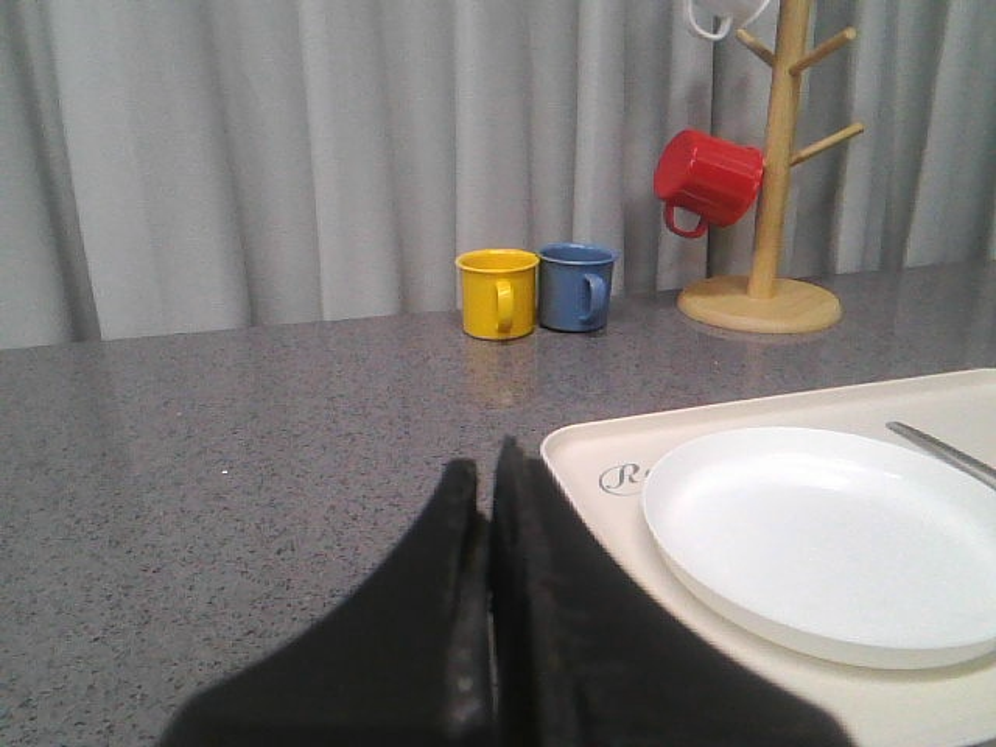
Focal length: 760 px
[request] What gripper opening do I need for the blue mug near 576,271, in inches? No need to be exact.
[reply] about 3in
